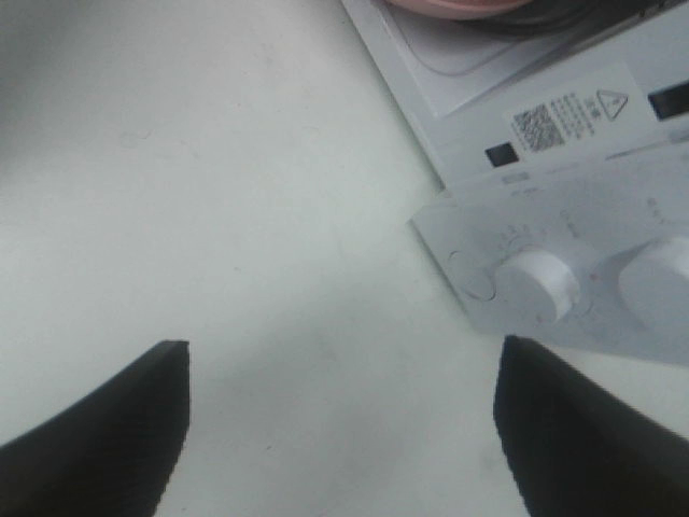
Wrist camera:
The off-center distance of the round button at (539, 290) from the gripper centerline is 9cm to the right.
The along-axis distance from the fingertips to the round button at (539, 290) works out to 13cm.
